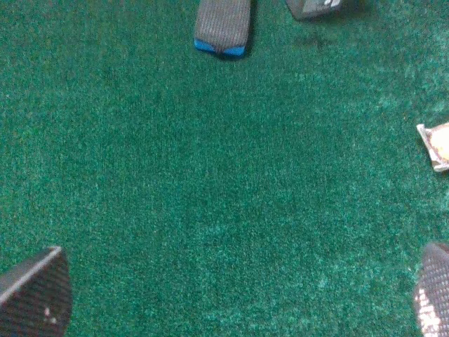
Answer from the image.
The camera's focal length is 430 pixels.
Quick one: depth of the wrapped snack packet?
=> The depth is 420 mm.
